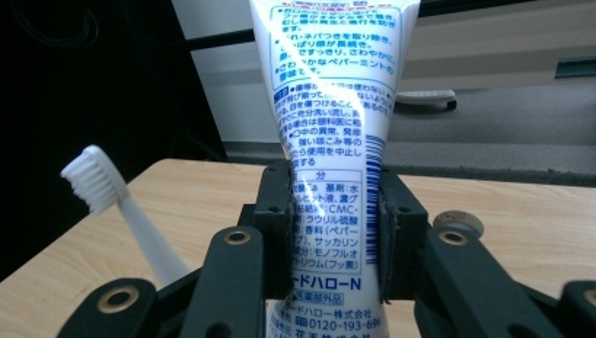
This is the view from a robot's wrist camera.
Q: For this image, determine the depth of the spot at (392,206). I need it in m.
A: 0.08
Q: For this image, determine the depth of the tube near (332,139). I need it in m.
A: 0.08
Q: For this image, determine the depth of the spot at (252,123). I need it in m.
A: 1.69
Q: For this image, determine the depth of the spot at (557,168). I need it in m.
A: 1.17
